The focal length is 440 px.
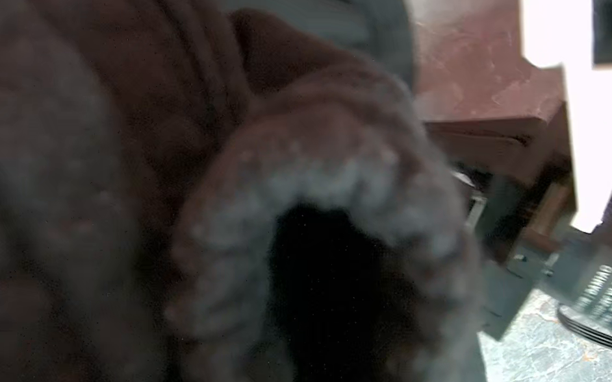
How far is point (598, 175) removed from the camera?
15.4 centimetres

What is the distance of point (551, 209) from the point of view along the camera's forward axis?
17.4 centimetres

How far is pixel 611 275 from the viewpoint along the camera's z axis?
0.176 metres

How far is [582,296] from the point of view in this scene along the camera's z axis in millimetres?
184

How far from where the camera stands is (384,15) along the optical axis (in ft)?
0.762

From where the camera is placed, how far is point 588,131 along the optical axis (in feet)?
0.481

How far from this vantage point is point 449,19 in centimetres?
26.3
